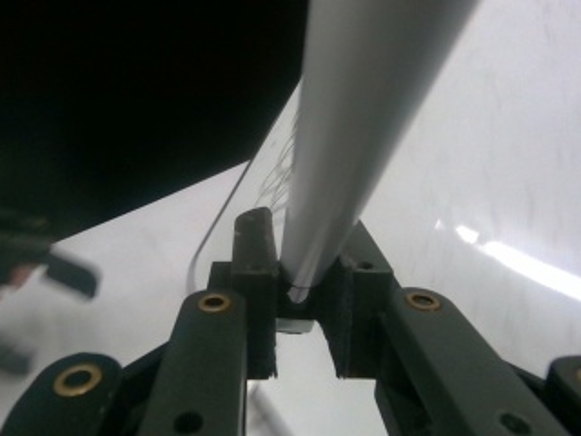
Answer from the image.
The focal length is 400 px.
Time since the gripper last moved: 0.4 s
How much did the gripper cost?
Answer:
The photo can't tell me that.
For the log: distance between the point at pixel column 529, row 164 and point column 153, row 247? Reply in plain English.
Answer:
I'd say 34.5 cm.
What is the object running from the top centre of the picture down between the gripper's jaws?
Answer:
It is a smooth, pale grey or white object shaped like a tube or rod.
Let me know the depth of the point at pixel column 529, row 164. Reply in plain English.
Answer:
About 17.2 cm.
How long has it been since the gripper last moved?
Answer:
It has been 0.4 s since the gripper last moved.
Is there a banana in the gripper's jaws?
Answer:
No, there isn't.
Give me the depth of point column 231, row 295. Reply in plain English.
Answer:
7.4 cm from the camera.
